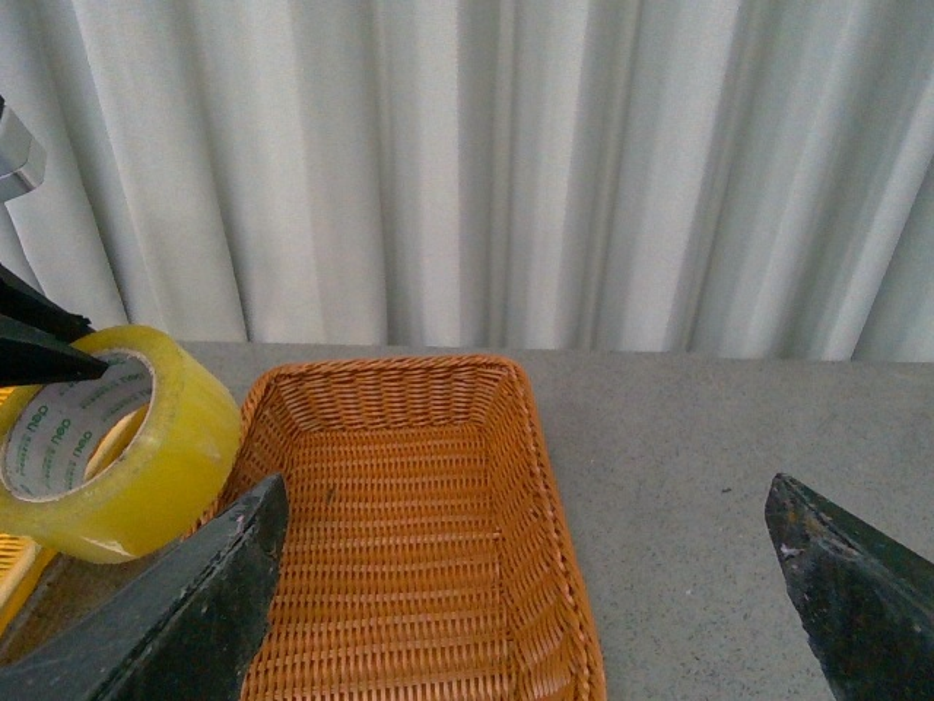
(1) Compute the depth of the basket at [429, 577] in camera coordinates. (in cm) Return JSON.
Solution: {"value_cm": 39.8}
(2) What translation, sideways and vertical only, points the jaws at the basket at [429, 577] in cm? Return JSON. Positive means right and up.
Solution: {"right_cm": -3.5, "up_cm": -26.0}
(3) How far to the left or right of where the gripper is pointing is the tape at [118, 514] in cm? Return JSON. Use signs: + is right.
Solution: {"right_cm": -15.6}
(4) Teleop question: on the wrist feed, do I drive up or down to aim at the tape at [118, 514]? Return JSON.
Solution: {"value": "down"}
